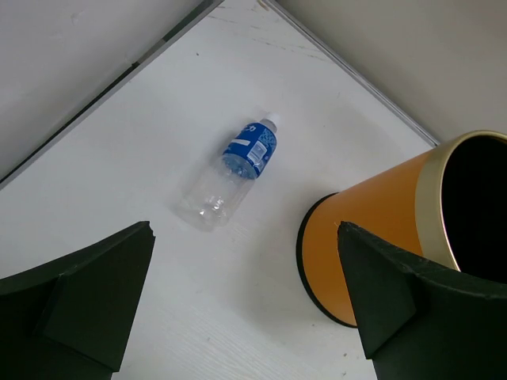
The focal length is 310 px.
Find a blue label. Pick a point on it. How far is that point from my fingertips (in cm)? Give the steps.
Where the fingertips would meet: pixel (243, 228), depth ≈ 14.9 cm
Blue label: pixel (254, 144), depth ≈ 46.1 cm
Ahead = object depth - fingertip depth = 46.1 - 14.9 = 31.2 cm
Right of the fingertips ≈ 0.4 cm
Down from the fingertips ≈ -9.0 cm
Straight-line distance = √(ahead² + right² + down²) = √(31.2² + 0.4² + (-9.0)²) = 32.5 cm
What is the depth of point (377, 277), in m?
0.102
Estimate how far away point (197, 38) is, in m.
0.549
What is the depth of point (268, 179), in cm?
52.0
